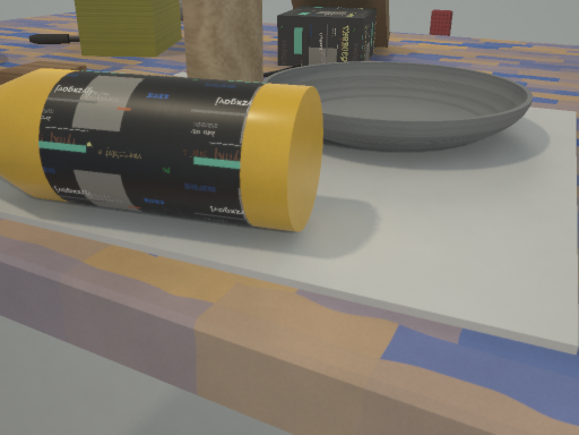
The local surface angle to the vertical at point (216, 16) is 0 deg.
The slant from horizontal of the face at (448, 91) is 37 deg.
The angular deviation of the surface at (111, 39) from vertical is 0 deg.
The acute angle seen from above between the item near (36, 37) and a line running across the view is 5 deg.
